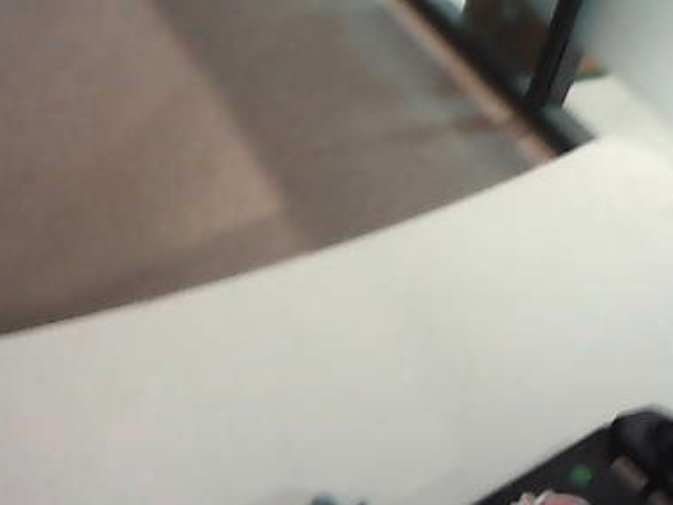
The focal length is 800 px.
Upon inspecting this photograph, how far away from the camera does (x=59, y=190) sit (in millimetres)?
1636

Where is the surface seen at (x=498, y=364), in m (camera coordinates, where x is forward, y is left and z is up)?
(0.516, -0.105, -0.072)

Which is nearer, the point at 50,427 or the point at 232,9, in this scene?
the point at 50,427

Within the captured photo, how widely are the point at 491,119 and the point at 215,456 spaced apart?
166.7cm

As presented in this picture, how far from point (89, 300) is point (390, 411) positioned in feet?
3.543

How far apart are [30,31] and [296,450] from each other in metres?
1.807

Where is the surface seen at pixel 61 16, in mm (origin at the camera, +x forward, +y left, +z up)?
(2054, 677, 585)

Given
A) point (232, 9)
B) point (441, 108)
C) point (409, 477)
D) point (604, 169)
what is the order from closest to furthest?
point (409, 477) → point (604, 169) → point (441, 108) → point (232, 9)

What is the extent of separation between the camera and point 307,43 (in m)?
2.126

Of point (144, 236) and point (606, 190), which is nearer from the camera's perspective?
point (606, 190)

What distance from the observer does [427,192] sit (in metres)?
1.769

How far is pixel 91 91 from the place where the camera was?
73.43 inches

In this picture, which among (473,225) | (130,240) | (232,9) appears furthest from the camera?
(232,9)

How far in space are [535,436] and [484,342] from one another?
73 millimetres

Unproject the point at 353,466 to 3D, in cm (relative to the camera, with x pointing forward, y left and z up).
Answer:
(45.6, -1.0, -11.9)

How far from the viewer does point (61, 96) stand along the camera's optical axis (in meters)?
1.841

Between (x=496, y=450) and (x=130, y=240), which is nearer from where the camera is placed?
(x=496, y=450)

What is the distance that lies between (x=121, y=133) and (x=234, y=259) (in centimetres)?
43.6

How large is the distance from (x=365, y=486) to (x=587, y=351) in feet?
0.599

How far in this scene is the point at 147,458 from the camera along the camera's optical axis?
0.449 metres

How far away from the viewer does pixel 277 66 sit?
202.7 cm

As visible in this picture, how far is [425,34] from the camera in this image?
7.343 feet

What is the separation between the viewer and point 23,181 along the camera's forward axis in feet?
5.400
